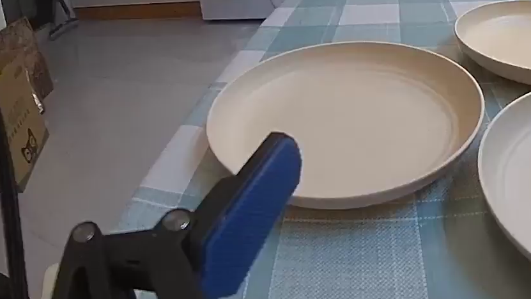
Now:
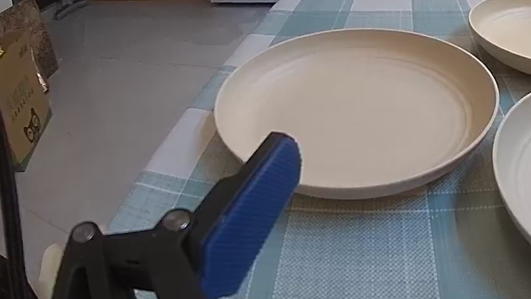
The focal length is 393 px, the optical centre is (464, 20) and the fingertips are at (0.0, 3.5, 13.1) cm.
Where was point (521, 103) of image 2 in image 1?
[506, 110]
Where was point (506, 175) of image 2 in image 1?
[492, 181]
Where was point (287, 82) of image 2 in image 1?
[278, 96]
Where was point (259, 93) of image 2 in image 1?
[250, 107]
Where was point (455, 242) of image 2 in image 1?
[444, 249]
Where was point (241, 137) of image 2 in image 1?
[233, 151]
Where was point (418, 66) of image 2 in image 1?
[405, 77]
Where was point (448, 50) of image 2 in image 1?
[434, 60]
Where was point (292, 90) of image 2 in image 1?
[284, 103]
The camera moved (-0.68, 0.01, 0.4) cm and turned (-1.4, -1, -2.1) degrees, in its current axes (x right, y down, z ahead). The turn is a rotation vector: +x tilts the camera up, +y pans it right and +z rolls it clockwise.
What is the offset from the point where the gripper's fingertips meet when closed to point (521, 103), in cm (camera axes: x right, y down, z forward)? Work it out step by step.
Same point in image 1: (506, 110)
Lens distortion: small
Corrected for the turn = (506, 110) rotated by (1.4, 1, 2.1) degrees = (510, 102)
Parallax in x = 510 − 521 = -11 px
Pixels from centre = 510 − 464 = 46 px
Depth = (focal length × move right − pixels from centre × move ahead) / parallax = (393 × (-0.68) − 46 × 0.4) / (-11) = (-267.24 − 18.4) / (-11) = -285.64 / (-11) = 26.0 cm
Right of the camera = (x − centre x) × depth / focal length = (521 − 464) × 26.0 / 393 = 3.8 cm
Down from the camera = (y − centre y) × depth / focal length = (103 − 20) × 26.0 / 393 = 5.5 cm
Offset = (right, down, depth) − fingertips = (3.8, 5.5, 26.0) − (0.0, 3.5, 13.1) = (3.8, 2.0, 12.9) cm
Between the fingers? no
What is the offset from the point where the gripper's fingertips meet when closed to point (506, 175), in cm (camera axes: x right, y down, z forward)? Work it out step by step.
Same point in image 1: (492, 181)
Lens distortion: too large to triangulate
Depth ≈ 19.8 cm
Right of the camera ≈ 2.3 cm
Down from the camera ≈ 8.3 cm
Offset = (right, down, depth) − fingertips = (2.3, 8.3, 19.8) − (0.0, 3.5, 13.1) = (2.3, 4.8, 6.7) cm
Between the fingers? no
